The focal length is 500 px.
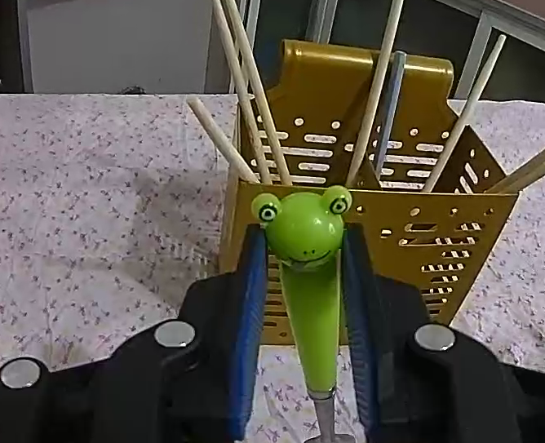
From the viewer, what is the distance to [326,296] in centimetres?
13.3

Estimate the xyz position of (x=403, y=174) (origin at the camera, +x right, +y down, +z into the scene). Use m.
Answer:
(0.088, -0.030, 0.329)

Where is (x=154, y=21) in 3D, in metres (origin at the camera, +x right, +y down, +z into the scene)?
(-0.293, -0.474, 1.131)

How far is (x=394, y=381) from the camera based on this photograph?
7.5 centimetres

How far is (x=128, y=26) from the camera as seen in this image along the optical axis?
1.081 metres

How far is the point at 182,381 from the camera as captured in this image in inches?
3.05

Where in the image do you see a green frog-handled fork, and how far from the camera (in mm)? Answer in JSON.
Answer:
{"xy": [309, 308], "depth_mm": 135}

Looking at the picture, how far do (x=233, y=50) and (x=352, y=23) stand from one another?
4.251 ft

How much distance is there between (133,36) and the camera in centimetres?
111.1

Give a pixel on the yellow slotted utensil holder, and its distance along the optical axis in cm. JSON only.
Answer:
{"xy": [409, 206], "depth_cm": 24.8}

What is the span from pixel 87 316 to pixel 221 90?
1.190 metres

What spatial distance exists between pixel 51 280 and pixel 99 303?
0.126ft

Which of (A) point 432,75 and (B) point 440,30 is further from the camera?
(B) point 440,30

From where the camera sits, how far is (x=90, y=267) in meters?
0.336

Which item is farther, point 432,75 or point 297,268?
point 432,75

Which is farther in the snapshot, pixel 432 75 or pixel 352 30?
pixel 352 30

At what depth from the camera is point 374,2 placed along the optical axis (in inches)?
52.95

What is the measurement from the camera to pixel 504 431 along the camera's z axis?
58mm

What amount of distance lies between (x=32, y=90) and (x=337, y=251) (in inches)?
39.63
